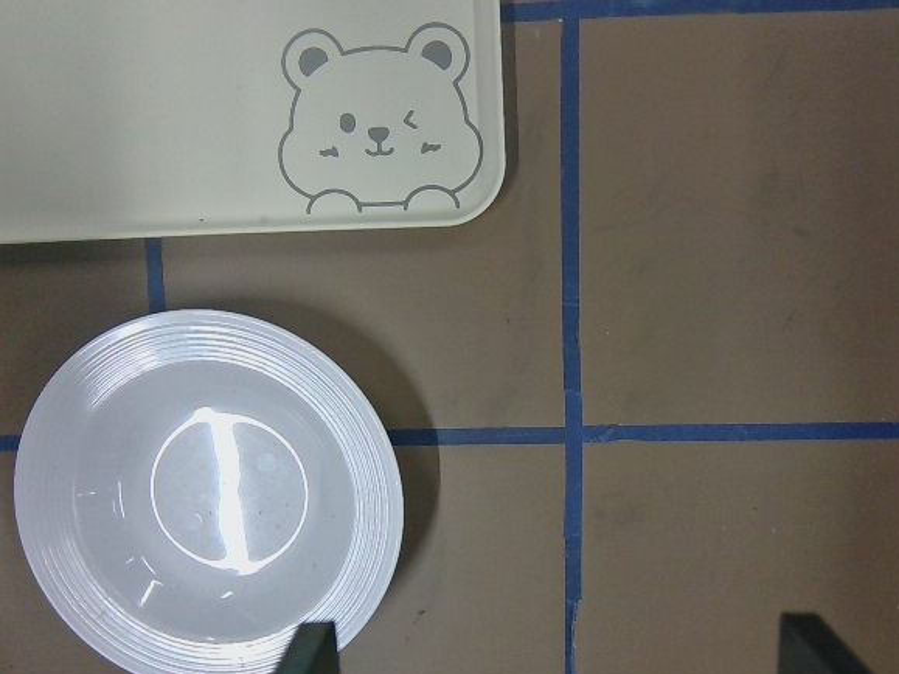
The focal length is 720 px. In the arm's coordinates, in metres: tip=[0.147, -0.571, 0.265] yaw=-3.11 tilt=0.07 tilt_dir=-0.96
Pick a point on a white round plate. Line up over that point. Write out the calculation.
White round plate: at (208, 497)
Where the gripper would land: (539, 446)
Error right in the picture: about -0.198 m
Error up in the picture: about -0.027 m
Picture right, in the arm's axes = (cos(yaw), sin(yaw)) = (cos(-3.11), sin(-3.11)) = (-1.000, -0.032)
Picture up, in the arm's axes = (-sin(yaw), cos(yaw)) = (0.032, -1.000)
Move = error right * picture right + error up * picture up = -0.198 * (-1.000, -0.032) + (-0.027) * (0.032, -1.000) = (0.197, 0.033) m
New position = tip + move = (0.147, -0.571) + (0.197, 0.033) = (0.344, -0.538) m
Length of the move = sqrt(0.197^2 + 0.033^2) = 0.200 m
Lined up before the move (within 0.02 m)? 0.200 >= 0.02, so no
